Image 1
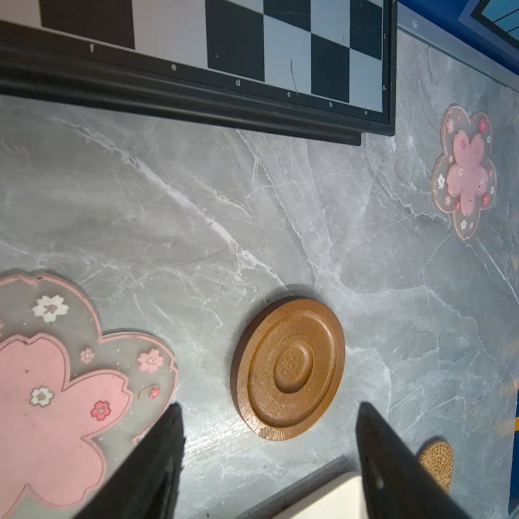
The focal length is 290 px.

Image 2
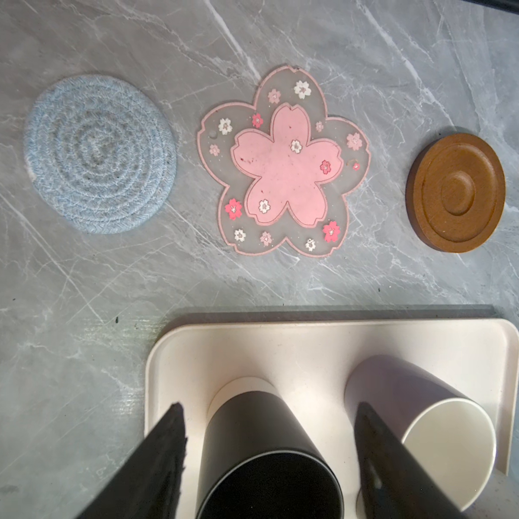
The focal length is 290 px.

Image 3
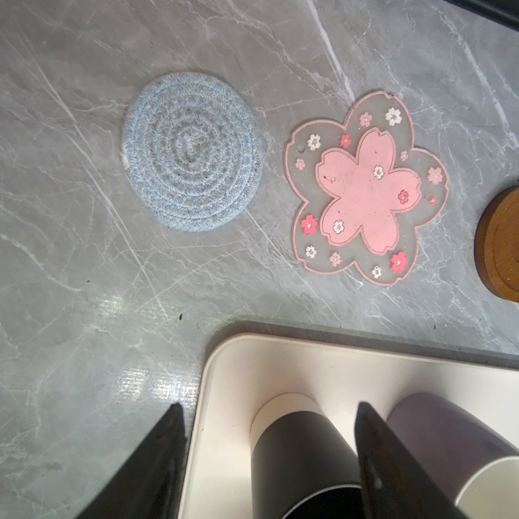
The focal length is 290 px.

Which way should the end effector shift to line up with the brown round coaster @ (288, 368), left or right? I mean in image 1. Relative to the gripper, the brown round coaster @ (288, 368) is on the right.
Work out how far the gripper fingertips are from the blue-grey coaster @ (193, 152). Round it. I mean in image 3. The Euclidean distance from the gripper fingertips to the blue-grey coaster @ (193, 152) is 0.19 m.
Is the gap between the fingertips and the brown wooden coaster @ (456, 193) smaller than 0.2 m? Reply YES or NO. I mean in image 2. NO
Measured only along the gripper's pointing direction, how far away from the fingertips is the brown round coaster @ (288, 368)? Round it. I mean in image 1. The forward distance from the fingertips along the gripper's pointing direction to the brown round coaster @ (288, 368) is 0.12 m.
